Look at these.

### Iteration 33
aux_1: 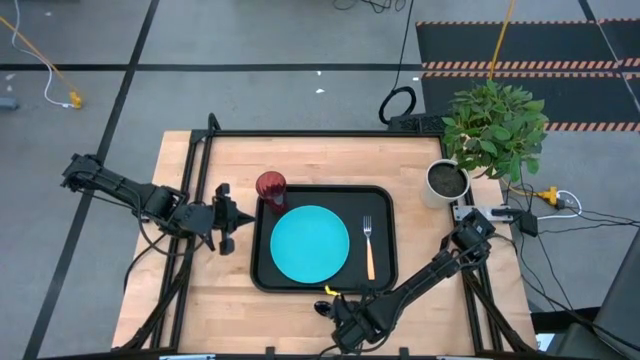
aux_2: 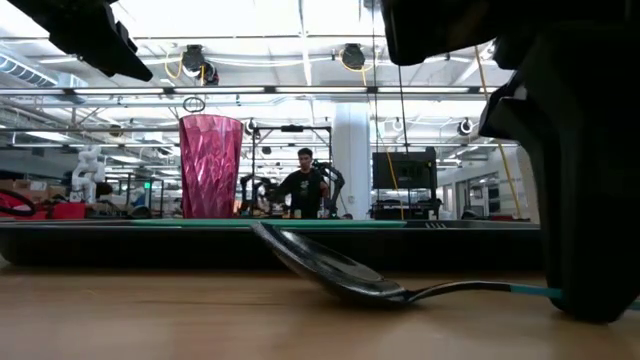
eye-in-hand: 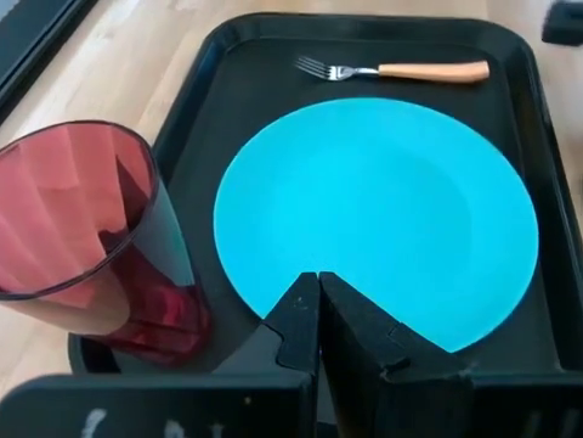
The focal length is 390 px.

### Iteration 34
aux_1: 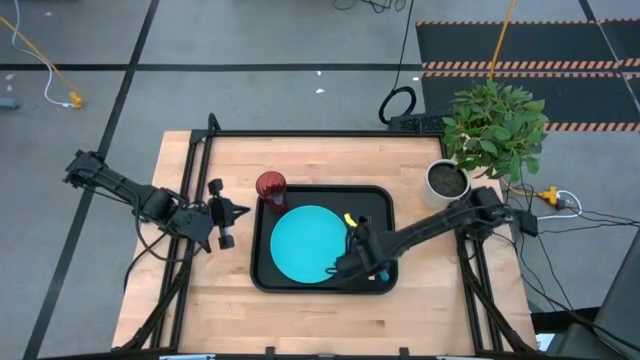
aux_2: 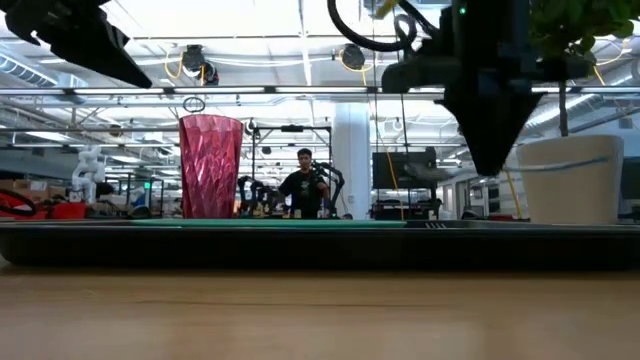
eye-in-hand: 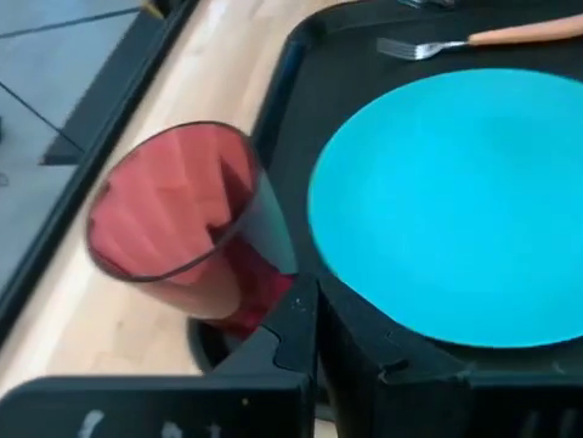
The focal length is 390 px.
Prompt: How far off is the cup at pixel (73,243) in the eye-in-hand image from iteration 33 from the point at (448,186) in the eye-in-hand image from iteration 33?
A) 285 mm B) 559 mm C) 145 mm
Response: A) 285 mm

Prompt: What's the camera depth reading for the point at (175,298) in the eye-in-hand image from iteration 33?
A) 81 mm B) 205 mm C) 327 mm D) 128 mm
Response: B) 205 mm

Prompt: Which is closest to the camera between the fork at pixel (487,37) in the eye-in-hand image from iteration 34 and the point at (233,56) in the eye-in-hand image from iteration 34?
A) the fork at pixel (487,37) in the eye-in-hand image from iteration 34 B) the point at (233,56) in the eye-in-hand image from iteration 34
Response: A) the fork at pixel (487,37) in the eye-in-hand image from iteration 34

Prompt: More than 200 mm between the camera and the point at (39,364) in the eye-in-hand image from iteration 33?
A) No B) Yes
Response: B) Yes

